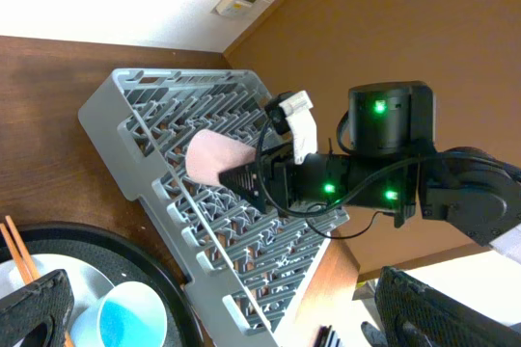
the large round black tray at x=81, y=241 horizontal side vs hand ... left
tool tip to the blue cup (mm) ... 316
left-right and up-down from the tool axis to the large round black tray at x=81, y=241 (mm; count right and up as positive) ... (-183, -178)
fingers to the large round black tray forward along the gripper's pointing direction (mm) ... 246
